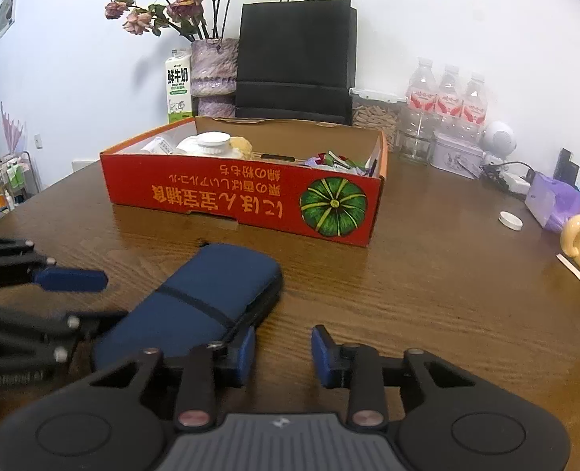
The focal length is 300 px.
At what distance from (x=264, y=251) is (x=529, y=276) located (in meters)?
0.29

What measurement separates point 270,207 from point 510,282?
260mm

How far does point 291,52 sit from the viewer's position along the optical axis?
0.55 m

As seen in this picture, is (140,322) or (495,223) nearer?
(140,322)

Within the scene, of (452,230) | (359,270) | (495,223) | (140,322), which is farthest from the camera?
(495,223)

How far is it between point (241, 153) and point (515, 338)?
35.9 cm

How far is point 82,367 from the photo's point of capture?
0.476 ft

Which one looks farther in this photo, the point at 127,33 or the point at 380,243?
the point at 127,33

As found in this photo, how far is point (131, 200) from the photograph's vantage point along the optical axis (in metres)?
0.33

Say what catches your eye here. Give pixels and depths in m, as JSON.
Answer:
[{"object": "plain white wall", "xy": [83, 74], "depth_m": 0.858}]

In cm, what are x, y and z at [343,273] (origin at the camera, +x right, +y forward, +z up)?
(4.4, 24.3, -3.1)

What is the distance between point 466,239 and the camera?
30.4 centimetres

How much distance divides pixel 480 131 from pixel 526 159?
0.567 feet

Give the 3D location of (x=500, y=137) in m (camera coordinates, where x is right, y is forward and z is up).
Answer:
(0.462, 0.506, 0.228)

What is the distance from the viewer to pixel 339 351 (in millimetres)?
99

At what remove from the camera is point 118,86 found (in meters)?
0.84

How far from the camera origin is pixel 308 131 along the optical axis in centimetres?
45.5

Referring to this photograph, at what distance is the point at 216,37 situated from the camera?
56.9 cm
